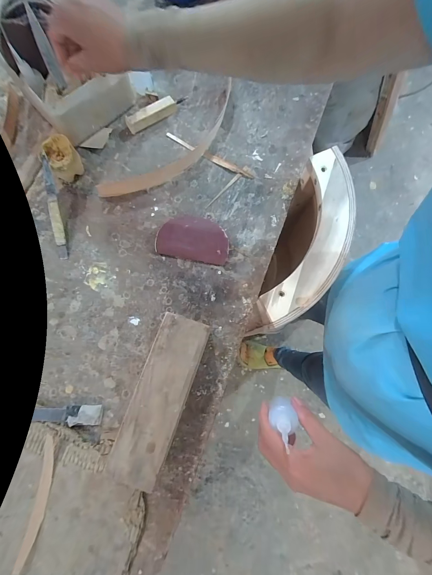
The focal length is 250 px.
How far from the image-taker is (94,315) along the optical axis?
404 millimetres

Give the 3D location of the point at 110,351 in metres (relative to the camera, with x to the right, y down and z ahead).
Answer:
(-0.163, 0.100, 0.392)

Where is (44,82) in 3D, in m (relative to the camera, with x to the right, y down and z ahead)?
(-0.287, -0.344, 0.422)

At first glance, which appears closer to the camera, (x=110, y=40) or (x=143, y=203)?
(x=110, y=40)

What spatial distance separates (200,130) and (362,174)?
1305 mm

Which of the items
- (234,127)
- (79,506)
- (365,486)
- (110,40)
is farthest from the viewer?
(234,127)

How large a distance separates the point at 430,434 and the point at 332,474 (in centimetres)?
10.4

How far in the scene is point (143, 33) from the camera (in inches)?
10.93

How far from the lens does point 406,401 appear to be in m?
0.252

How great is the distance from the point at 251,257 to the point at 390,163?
151.5 cm

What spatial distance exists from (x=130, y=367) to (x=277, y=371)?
929mm

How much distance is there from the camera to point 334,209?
15.08 inches

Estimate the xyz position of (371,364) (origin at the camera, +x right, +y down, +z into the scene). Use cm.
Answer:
(17.2, 8.5, 27.9)

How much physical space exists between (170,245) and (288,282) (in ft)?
0.654

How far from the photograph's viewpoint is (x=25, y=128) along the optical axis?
475 mm

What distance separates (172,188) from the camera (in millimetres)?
452

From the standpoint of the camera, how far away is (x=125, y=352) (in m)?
0.393

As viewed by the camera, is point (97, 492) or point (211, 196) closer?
point (97, 492)

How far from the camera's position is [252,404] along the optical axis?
1.150 meters

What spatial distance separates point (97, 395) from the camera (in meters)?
0.379

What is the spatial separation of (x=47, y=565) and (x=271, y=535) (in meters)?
1.073

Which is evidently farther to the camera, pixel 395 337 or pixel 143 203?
pixel 143 203

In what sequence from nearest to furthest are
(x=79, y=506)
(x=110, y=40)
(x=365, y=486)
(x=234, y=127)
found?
(x=365, y=486), (x=110, y=40), (x=79, y=506), (x=234, y=127)
